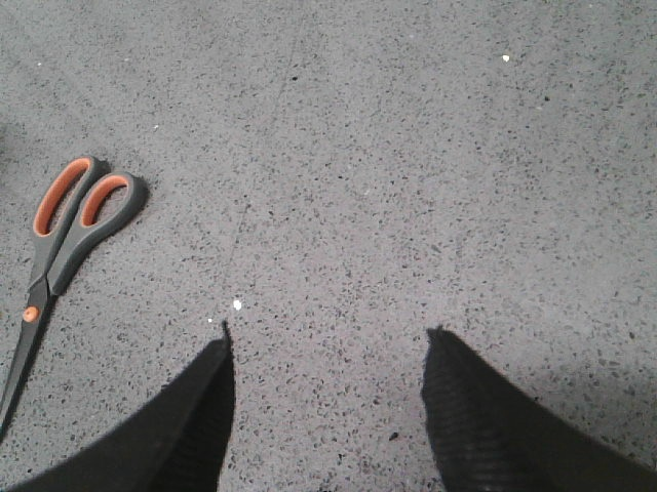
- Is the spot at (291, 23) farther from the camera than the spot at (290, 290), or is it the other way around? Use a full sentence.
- Between the spot at (291, 23) and the spot at (290, 290), the one lying at greater depth is the spot at (291, 23).
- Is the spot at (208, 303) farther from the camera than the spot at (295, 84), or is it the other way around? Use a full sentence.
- Between the spot at (208, 303) and the spot at (295, 84), the one lying at greater depth is the spot at (295, 84).
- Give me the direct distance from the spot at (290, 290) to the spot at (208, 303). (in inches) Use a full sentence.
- Measured point to point, the spot at (290, 290) and the spot at (208, 303) are 2.0 in apart.
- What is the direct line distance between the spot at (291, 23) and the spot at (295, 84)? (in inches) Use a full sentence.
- The segment joining the spot at (291, 23) and the spot at (295, 84) has a length of 2.8 in.
